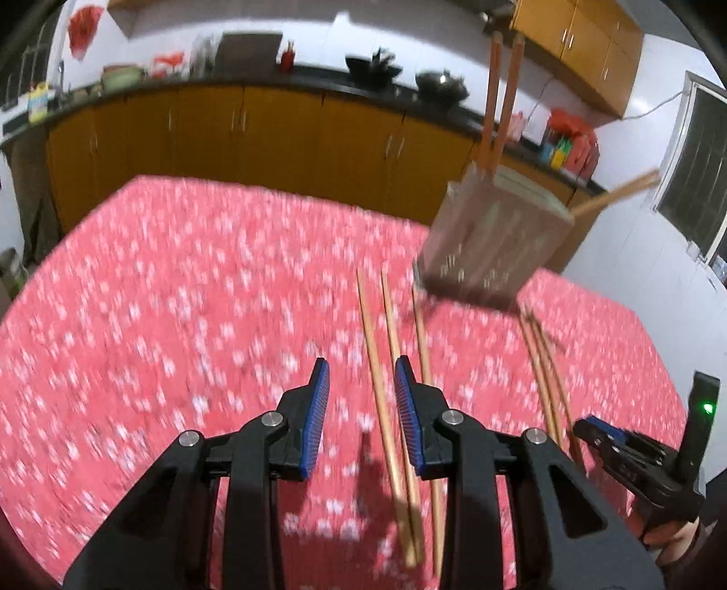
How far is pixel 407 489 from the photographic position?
14.8 cm

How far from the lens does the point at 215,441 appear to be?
6.8cm

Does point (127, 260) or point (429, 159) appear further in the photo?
point (429, 159)

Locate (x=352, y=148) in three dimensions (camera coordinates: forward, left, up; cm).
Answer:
(119.2, 4.6, 68.7)

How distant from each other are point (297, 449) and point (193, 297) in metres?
0.19

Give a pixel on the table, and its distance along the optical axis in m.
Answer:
(136,317), 0.175 m

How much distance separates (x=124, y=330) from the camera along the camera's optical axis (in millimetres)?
163

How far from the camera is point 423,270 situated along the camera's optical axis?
29.5 centimetres

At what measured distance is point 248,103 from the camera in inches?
38.72

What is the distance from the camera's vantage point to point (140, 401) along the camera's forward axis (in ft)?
0.44

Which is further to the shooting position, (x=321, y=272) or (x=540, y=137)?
(x=540, y=137)

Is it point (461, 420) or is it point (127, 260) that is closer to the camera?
point (461, 420)

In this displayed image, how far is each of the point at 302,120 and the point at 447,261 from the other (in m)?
1.16

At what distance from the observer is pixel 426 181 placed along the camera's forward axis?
1.32 meters

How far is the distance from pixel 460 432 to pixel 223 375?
16.2cm

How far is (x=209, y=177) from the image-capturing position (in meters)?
1.22

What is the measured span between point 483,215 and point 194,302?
26.3cm

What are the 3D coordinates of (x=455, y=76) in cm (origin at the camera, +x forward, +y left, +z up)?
(132.2, -59.8, 140.9)
